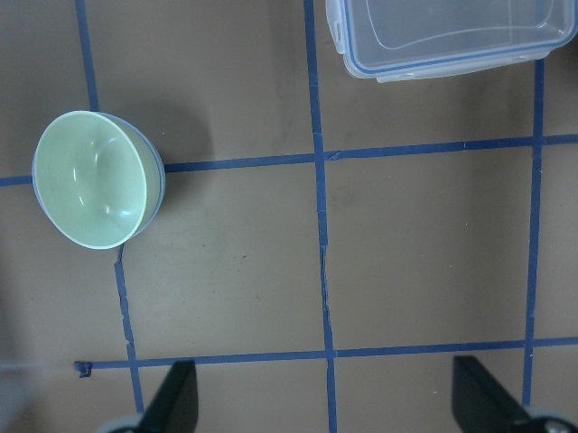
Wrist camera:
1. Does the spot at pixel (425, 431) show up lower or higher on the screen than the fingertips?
Lower.
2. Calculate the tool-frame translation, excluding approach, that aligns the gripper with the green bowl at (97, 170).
Left 232mm, up 80mm.
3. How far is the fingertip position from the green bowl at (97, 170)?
404mm.
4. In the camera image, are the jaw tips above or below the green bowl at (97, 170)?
Below.
